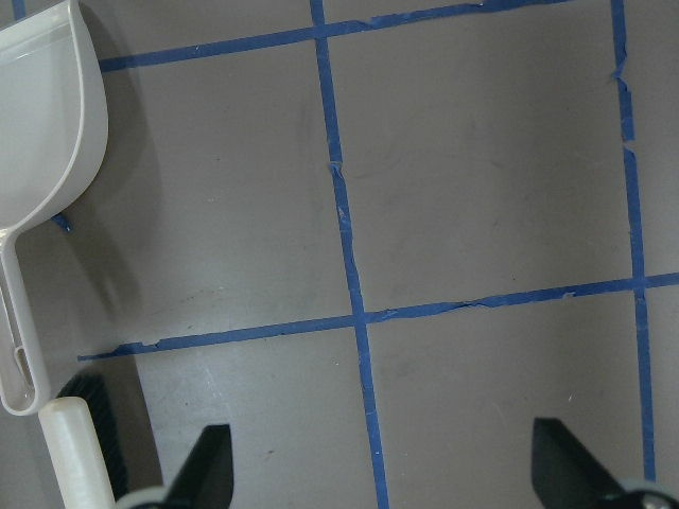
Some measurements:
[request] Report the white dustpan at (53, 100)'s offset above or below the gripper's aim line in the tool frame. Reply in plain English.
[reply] In the gripper frame, the vertical correction needed to align with the white dustpan at (53, 100) is 15.7 centimetres up.
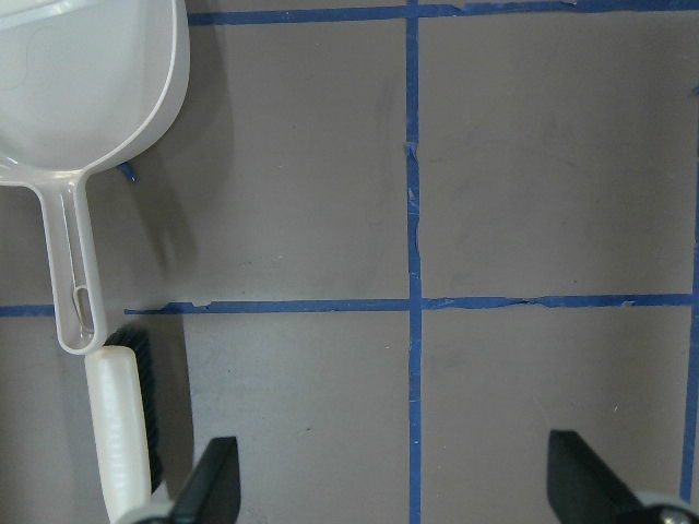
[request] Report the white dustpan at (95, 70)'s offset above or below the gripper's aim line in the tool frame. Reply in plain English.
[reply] In the gripper frame, the vertical correction needed to align with the white dustpan at (95, 70) is 18.6 centimetres up.
